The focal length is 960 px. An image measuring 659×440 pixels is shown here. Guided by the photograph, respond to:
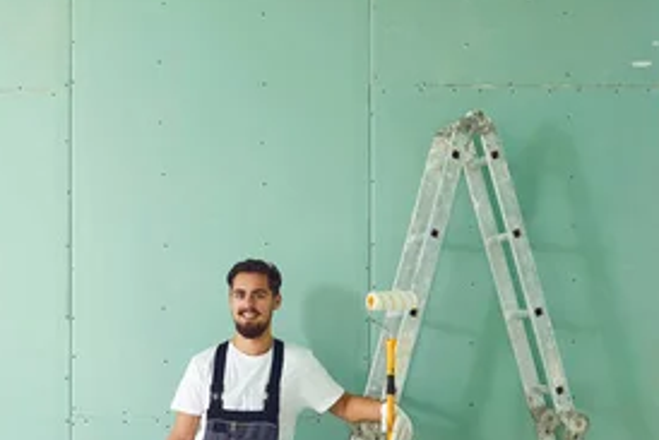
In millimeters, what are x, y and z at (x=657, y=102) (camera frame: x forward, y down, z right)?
(3677, -407, 1143)

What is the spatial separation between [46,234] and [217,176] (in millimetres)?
648

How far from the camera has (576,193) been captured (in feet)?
11.8

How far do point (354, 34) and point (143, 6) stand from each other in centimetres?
76

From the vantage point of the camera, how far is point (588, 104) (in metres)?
3.64

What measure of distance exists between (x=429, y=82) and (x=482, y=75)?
188 mm

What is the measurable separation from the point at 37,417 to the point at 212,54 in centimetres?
145

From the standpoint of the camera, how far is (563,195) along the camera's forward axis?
11.8ft

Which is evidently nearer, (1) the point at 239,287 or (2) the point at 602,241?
(1) the point at 239,287

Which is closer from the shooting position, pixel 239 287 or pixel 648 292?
pixel 239 287

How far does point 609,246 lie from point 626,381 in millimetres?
481

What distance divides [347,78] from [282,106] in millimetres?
252

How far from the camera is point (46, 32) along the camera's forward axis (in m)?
3.42

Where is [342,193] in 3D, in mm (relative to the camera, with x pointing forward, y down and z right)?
(3494, -92, 41)

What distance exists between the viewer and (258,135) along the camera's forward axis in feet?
11.4

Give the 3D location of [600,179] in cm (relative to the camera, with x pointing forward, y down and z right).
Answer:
(362, -14, 94)

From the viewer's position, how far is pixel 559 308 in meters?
3.56

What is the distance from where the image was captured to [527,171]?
359 cm

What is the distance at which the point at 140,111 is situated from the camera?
3.43 m

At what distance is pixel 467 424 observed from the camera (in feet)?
11.4
